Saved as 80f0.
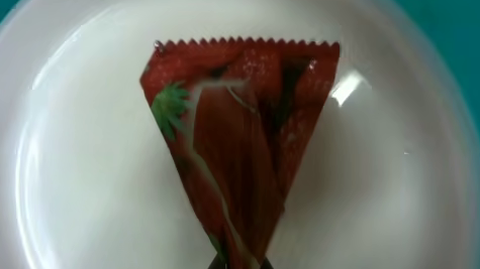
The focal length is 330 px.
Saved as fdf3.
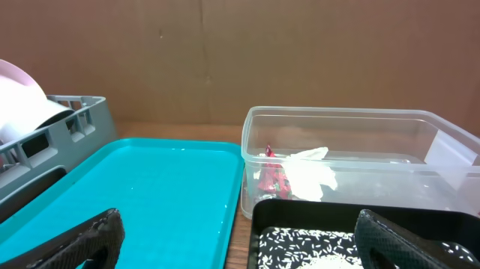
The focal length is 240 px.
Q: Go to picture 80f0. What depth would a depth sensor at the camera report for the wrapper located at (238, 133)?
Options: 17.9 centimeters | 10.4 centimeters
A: 10.4 centimeters
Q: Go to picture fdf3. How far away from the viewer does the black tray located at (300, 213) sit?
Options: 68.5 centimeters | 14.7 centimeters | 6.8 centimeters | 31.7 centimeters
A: 31.7 centimeters
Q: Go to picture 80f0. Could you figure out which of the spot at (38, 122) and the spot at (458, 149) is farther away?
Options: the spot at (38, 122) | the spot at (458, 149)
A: the spot at (38, 122)
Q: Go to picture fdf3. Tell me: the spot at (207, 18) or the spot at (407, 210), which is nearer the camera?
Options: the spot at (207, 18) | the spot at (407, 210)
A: the spot at (407, 210)
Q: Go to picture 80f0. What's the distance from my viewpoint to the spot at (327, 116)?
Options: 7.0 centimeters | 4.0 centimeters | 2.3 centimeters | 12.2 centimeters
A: 12.2 centimeters
